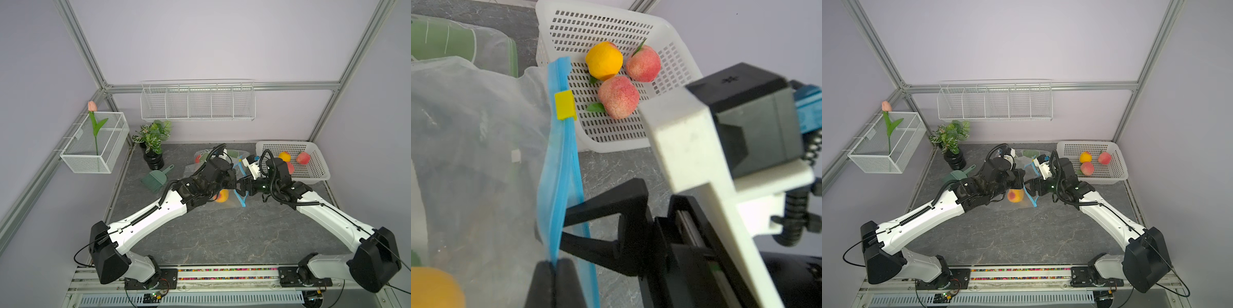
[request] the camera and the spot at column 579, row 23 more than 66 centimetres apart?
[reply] no
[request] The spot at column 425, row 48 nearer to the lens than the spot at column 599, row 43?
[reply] yes
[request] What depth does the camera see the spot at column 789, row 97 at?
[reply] 11.8 centimetres
